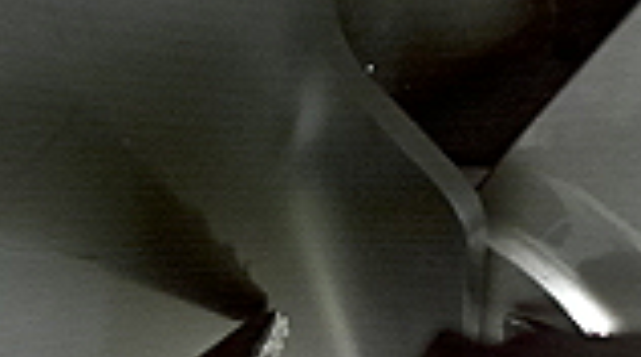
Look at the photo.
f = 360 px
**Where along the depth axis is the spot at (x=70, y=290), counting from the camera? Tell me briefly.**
9.0 centimetres.

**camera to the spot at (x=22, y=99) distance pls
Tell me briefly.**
7.7 centimetres.

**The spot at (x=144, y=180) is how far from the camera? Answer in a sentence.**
The spot at (x=144, y=180) sits about 9.5 centimetres away.

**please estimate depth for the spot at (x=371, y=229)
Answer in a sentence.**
I'd estimate 12.3 centimetres.

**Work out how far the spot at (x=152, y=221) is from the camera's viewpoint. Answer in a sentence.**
It's 9.8 centimetres away.

